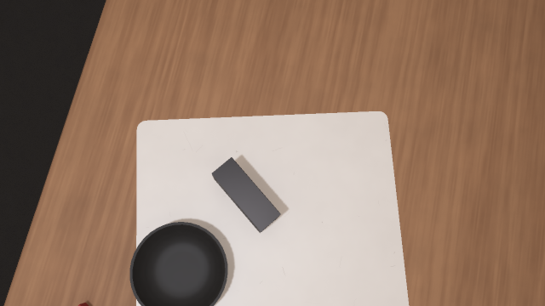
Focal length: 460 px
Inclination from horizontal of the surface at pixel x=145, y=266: 42 degrees
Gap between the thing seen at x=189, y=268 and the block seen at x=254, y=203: 4.1 cm
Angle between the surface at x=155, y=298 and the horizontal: 43 degrees
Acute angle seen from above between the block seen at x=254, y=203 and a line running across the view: 49 degrees
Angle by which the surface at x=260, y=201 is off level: 0 degrees
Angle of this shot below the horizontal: 78 degrees
